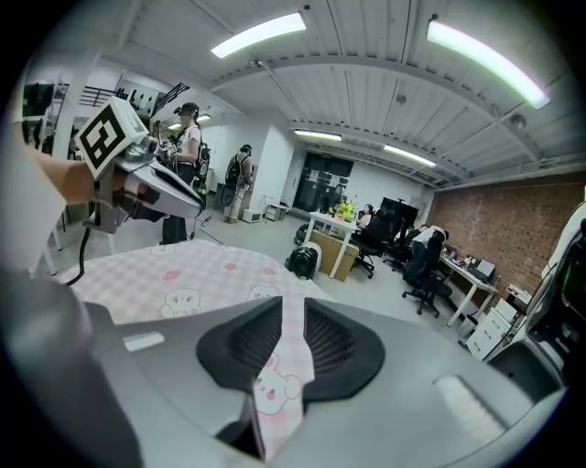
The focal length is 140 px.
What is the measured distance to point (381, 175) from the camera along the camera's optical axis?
13.030ft

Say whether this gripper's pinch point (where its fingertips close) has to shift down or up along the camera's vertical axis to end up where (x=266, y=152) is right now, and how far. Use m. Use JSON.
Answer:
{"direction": "up", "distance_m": 1.954}

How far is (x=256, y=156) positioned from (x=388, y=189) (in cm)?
412.4

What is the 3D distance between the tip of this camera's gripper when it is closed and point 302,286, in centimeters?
29.0

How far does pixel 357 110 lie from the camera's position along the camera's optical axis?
2040 mm

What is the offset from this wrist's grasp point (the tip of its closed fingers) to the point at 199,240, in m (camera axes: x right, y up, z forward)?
(-0.332, 0.013, 0.315)

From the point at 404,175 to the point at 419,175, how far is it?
511 millimetres

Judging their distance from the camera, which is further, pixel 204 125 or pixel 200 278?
pixel 204 125

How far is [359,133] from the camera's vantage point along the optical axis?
2747mm

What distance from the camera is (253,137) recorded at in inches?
117.27

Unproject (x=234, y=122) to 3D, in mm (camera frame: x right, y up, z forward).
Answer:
(-1751, 3070, 3138)

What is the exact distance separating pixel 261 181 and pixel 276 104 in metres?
1.926

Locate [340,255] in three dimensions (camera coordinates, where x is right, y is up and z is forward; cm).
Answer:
(55.4, -33.0, 167.8)

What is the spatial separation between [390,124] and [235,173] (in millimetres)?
3270

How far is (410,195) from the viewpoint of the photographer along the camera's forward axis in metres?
3.691

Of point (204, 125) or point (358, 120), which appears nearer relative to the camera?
point (358, 120)

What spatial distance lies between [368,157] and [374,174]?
23.07 inches

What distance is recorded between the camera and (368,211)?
2931 mm

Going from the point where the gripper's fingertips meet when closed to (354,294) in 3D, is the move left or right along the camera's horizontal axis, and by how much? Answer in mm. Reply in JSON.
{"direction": "right", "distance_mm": 735}

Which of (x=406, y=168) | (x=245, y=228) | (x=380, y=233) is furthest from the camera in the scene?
(x=406, y=168)

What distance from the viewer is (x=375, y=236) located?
7.401 feet

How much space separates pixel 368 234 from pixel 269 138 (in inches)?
122.19

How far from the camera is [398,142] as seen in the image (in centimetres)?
243.0

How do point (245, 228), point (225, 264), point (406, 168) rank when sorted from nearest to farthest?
point (225, 264), point (245, 228), point (406, 168)

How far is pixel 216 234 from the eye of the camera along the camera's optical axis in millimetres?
2087

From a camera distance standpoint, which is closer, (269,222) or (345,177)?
(269,222)

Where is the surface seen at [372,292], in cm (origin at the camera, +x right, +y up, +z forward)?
(104.5, -87.8, 165.9)
